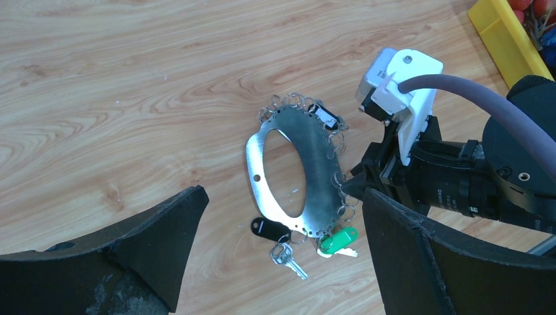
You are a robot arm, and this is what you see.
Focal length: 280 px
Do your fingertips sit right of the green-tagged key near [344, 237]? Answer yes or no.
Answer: No
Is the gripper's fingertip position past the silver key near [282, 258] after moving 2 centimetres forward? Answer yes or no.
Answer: No
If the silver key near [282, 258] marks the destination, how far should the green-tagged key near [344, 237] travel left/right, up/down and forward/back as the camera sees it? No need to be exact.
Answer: Left by 7 centimetres, then down by 2 centimetres, then back by 0 centimetres
